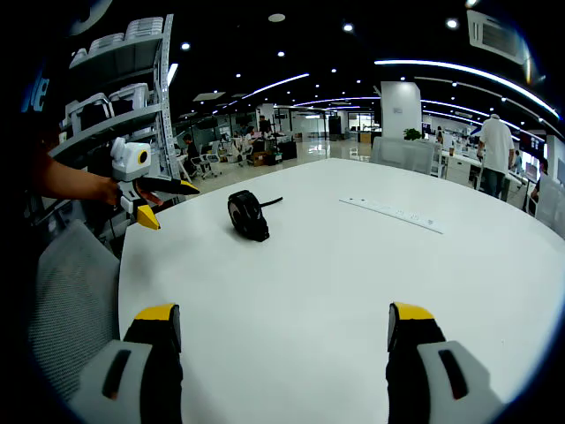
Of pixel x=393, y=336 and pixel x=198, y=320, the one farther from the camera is pixel x=198, y=320.
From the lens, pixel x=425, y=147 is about 81.9 cm away.
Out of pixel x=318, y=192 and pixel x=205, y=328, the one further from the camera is pixel x=318, y=192.
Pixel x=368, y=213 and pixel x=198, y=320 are 41.2 cm apart.
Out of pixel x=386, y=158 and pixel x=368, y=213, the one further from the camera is pixel x=386, y=158.
